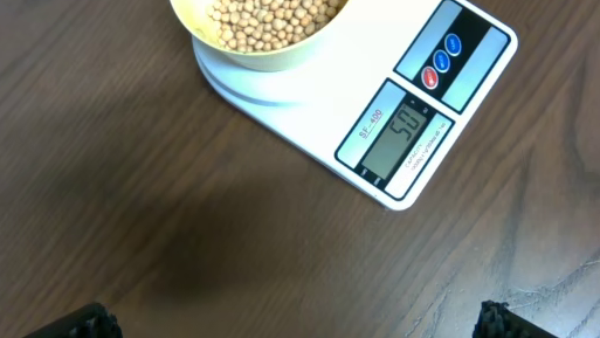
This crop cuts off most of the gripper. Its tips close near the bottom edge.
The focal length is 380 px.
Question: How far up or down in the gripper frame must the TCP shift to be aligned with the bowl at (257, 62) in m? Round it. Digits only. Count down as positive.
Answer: -0.04

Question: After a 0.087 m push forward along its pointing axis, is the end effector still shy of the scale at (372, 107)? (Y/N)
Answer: Y

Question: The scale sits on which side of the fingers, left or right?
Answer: right

